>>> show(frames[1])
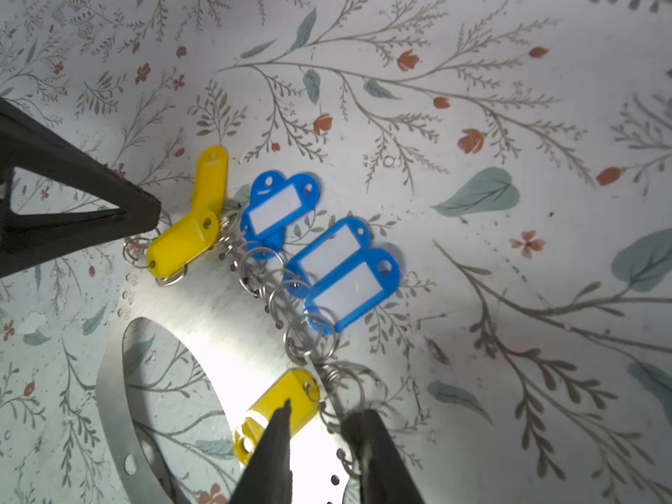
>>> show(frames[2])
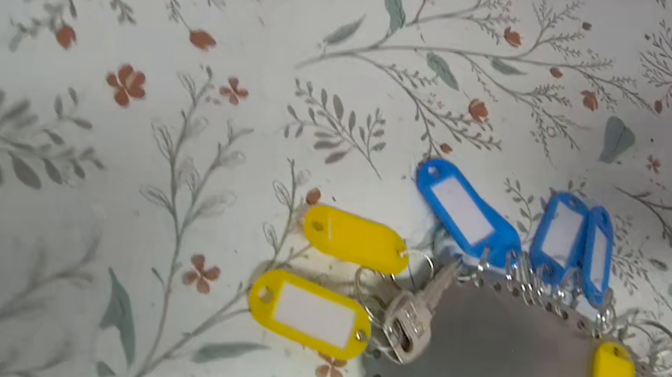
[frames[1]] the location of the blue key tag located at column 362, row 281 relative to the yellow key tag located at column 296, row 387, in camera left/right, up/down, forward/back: 0.030 m right, 0.043 m up and 0.006 m forward
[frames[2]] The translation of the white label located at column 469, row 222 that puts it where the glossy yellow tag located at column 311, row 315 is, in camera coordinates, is 0.075 m left, 0.030 m down and 0.032 m back.
